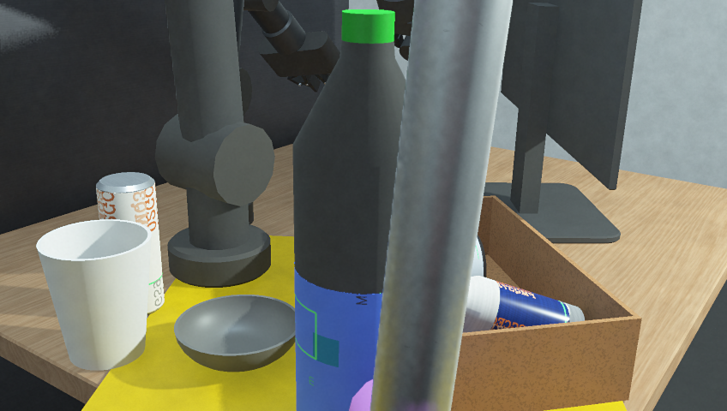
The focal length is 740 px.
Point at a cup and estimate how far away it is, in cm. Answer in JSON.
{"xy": [99, 289], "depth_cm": 59.7}
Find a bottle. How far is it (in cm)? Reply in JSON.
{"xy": [345, 213], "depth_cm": 41.6}
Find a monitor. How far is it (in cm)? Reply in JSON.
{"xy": [567, 107], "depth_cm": 87.6}
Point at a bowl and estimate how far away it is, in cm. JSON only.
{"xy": [237, 331], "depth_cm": 68.6}
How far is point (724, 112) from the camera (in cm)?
327.9
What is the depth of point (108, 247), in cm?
67.0
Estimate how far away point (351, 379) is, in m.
0.451
